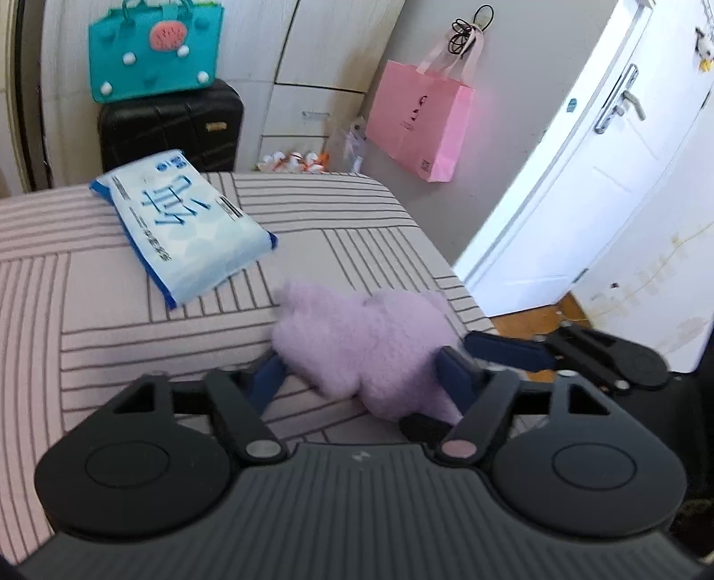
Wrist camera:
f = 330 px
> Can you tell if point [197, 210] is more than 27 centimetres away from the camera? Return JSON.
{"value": false}
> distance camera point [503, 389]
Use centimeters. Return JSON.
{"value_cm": 8.7}
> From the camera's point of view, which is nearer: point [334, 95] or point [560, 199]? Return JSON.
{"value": "point [560, 199]"}
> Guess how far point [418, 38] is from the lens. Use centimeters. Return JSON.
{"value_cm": 81.7}
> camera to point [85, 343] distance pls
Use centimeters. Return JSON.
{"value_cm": 12.4}
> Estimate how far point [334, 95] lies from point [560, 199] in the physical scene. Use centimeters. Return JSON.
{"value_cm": 77.7}
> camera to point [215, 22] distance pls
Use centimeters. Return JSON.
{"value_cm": 50.0}
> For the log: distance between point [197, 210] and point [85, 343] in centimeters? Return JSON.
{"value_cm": 10.9}
